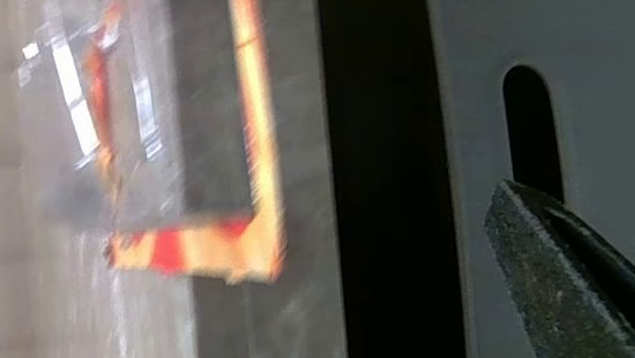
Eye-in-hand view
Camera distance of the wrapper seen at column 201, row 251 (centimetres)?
17.6cm
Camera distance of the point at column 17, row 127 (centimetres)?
62.5cm
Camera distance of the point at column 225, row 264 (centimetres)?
17.8cm
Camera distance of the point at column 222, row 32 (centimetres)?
18.3cm
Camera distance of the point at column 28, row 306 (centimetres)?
61.4cm
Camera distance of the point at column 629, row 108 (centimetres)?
34.4cm
